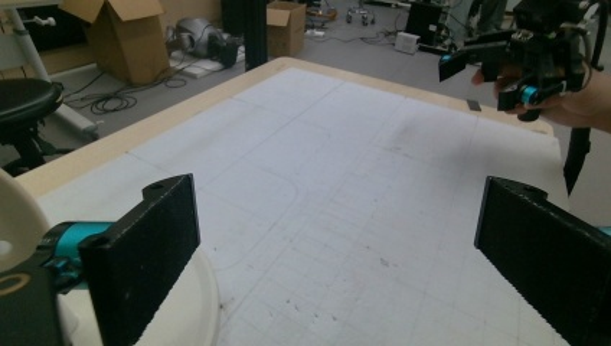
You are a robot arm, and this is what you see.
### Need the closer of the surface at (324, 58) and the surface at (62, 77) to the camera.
the surface at (62, 77)

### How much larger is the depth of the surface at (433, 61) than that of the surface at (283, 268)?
2.47 m

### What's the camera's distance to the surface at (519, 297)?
0.27 m

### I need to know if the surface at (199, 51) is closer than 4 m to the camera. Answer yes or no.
yes

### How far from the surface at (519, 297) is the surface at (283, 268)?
0.21 m

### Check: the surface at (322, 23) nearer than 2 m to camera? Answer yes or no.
no

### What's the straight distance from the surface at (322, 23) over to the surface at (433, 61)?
1.42 m

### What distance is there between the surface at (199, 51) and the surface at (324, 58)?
1.01 m

